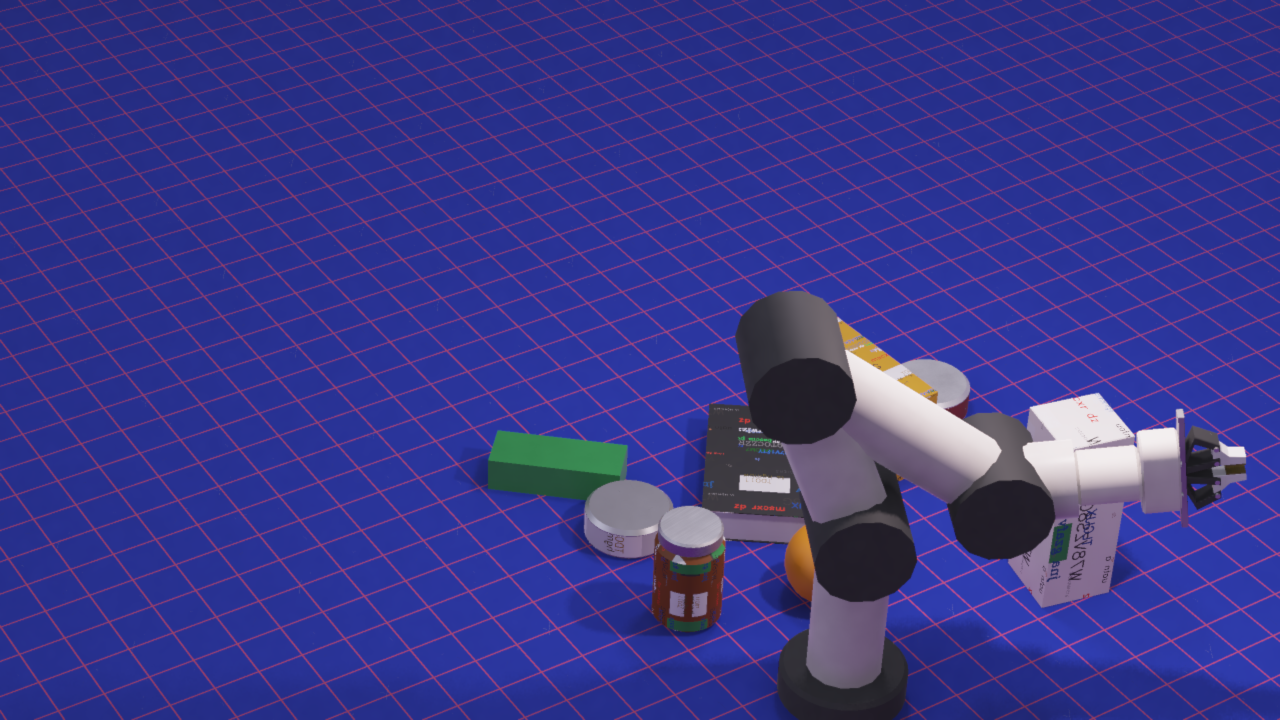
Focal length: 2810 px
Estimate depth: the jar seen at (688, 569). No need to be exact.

The camera is 2.5 m from the jar seen at (688, 569).

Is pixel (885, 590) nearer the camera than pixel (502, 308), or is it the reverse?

The closer one is pixel (885, 590).

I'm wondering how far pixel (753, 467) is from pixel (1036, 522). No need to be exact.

Roughly 0.4 m in a straight line.

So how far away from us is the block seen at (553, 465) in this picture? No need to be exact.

The depth is 2.7 m.

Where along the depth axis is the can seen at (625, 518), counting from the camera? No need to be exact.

2.7 m, roughly.

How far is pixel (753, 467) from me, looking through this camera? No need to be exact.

The camera is 2.7 m from pixel (753, 467).

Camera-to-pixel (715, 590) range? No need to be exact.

It's roughly 2.6 m from the lens.

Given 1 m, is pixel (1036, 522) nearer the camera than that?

nope

